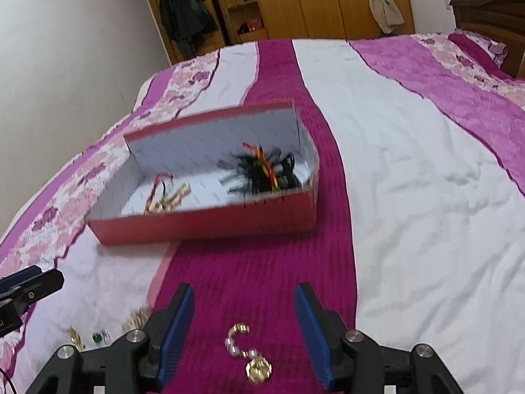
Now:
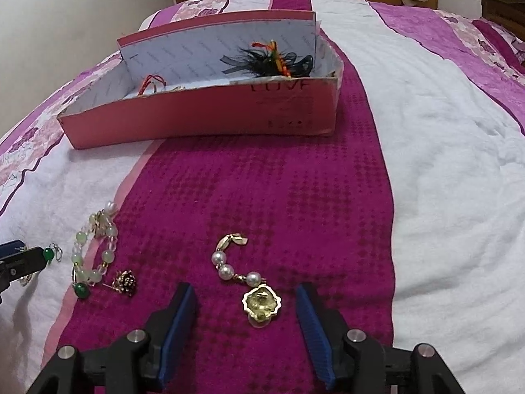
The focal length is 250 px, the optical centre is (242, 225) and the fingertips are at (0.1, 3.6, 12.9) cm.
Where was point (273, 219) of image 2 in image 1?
[267, 311]
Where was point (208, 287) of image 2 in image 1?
[223, 362]
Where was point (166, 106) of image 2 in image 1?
[178, 221]
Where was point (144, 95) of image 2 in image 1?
[159, 210]
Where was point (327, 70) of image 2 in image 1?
[307, 168]
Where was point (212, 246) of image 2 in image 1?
[225, 334]
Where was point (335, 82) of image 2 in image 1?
[311, 191]
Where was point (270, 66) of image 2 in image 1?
[258, 170]
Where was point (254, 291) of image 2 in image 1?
[253, 361]
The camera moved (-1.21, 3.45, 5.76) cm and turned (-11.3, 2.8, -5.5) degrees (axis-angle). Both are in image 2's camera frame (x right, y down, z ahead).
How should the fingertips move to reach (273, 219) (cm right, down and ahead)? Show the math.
Match in image 1: (267, 311)
Lens distortion: too large to triangulate
Estimated depth ≈ 13.4 cm
Right of the camera = (x - centre x) · depth / focal length = (273 - 242) · 13.4 / 250 = 1.7 cm
Down from the camera = (y - centre y) · depth / focal length = (219 - 225) · 13.4 / 250 = -0.3 cm
Offset = (right, down, depth) - fingertips = (1.7, -0.3, 13.4) - (0.1, 3.6, 12.9) = (1.6, -3.9, 0.5) cm
Is that point where the fingertips would close? no
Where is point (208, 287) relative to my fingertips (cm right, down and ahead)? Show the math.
Match in image 1: (223, 362)
Lens distortion: too large to triangulate
Estimated depth ≈ 11.7 cm
Right of the camera = (x - centre x) · depth / focal length = (208 - 242) · 11.7 / 250 = -1.6 cm
Down from the camera = (y - centre y) · depth / focal length = (287 - 225) · 11.7 / 250 = 2.9 cm
Offset = (right, down, depth) - fingertips = (-1.6, 2.9, 11.7) - (0.1, 3.6, 12.9) = (-1.7, -0.7, -1.2) cm
Is that point where the fingertips would close? yes
